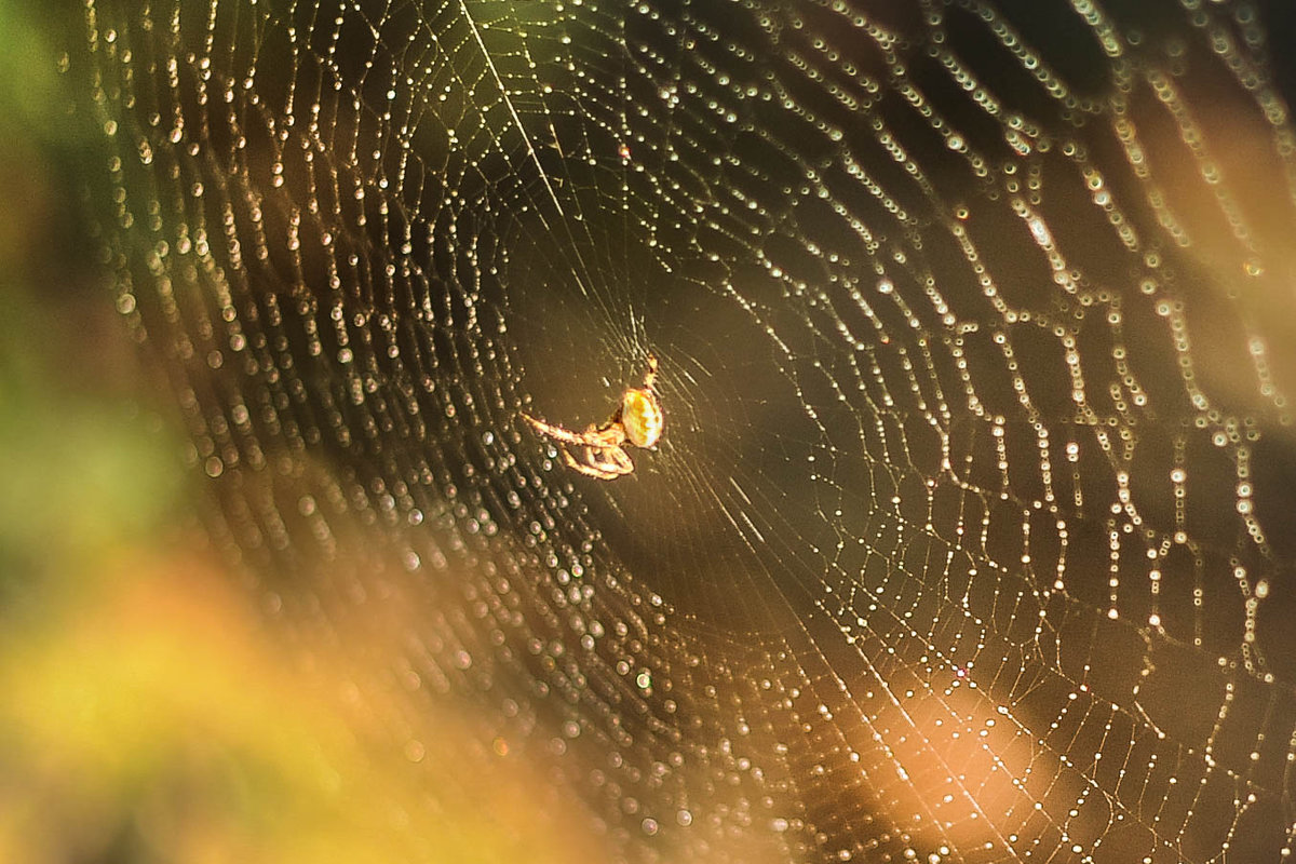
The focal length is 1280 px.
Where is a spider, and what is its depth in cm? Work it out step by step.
Position in the image: (613, 432)
Edge pixels: (564, 460), (660, 403)
Apparent size = √((660 − 564)² + (460 − 403)²) = 112 px
True size ≈ 1.1 cm
Depth = focal length × true size ÷ apparent size = 1280 × 1.1 ÷ 112 = 12.6 cm
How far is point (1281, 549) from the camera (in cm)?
9.7
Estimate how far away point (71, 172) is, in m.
0.143
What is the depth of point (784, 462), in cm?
12.1
